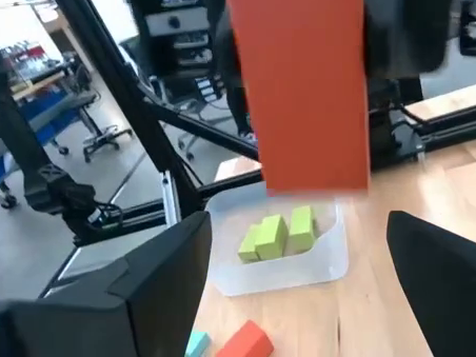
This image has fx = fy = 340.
The Euclidean distance from the gripper fingertips to the block at <300, 83> is 4.6 centimeters.
